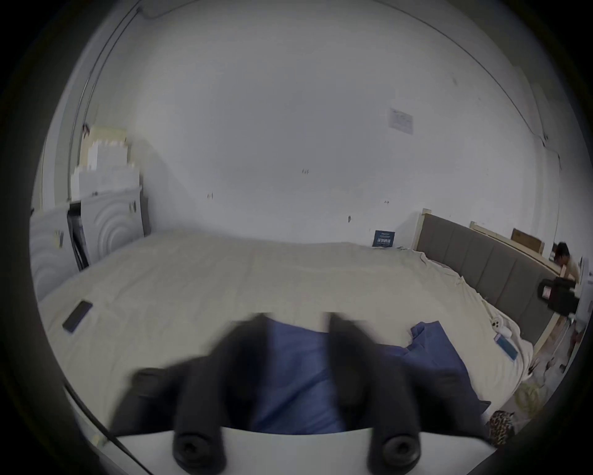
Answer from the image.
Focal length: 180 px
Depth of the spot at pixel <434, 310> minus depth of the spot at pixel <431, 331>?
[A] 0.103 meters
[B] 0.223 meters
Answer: [A] 0.103 meters
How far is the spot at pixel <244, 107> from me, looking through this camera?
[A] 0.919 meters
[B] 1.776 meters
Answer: [A] 0.919 meters
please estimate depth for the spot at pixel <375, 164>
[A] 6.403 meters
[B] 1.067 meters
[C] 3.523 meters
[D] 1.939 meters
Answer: [B] 1.067 meters
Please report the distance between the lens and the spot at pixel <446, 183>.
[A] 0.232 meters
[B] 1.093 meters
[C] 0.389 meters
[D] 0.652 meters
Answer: [B] 1.093 meters
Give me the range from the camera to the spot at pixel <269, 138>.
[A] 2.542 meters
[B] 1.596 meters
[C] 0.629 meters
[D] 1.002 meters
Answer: [D] 1.002 meters
